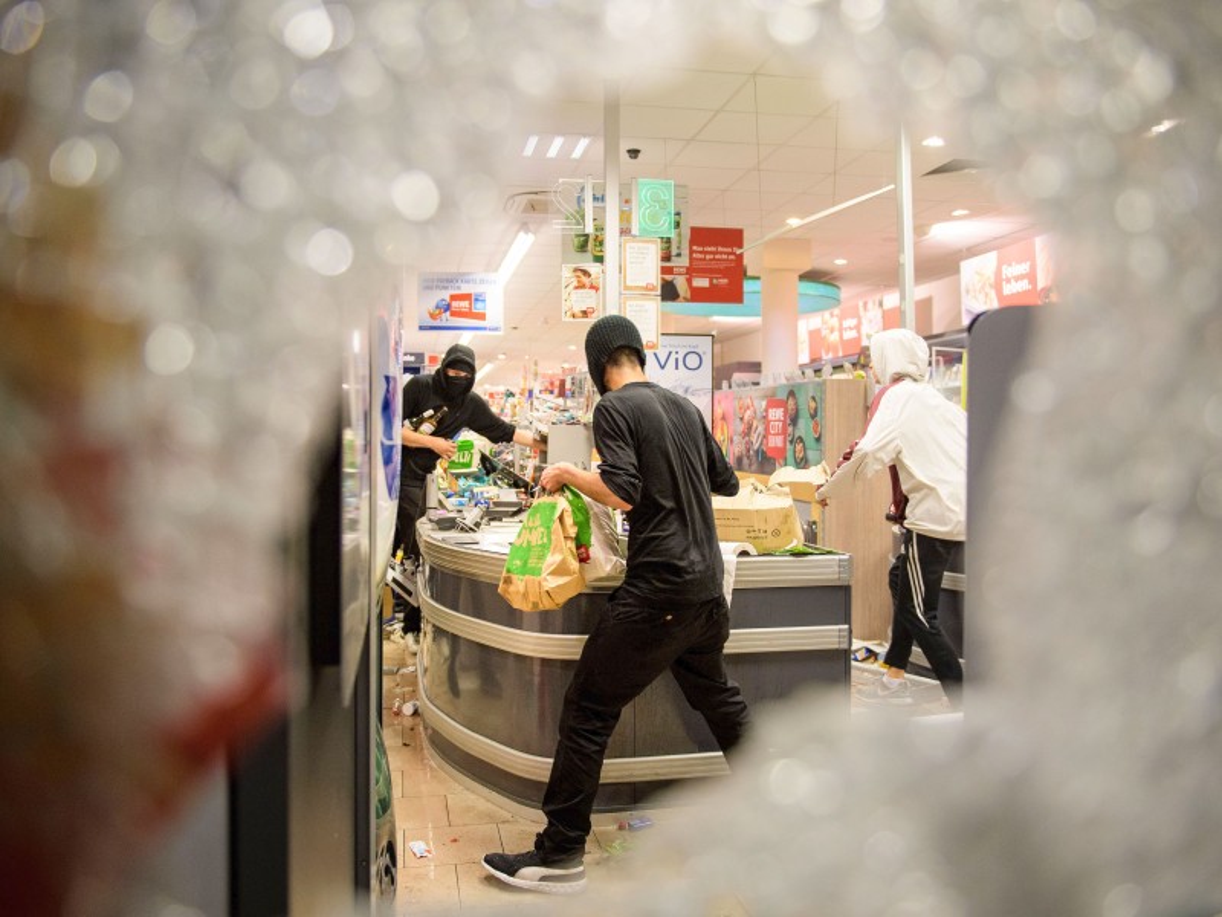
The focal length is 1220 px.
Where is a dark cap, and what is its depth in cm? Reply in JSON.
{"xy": [608, 344], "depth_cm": 373.1}
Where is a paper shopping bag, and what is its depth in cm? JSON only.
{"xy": [544, 558], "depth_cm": 374.4}
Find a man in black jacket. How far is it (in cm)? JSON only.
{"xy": [649, 595], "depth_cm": 354.3}
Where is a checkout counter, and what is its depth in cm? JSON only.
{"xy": [543, 648], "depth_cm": 408.6}
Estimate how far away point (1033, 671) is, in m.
1.331
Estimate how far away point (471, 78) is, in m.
1.279
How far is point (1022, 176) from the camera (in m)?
1.330
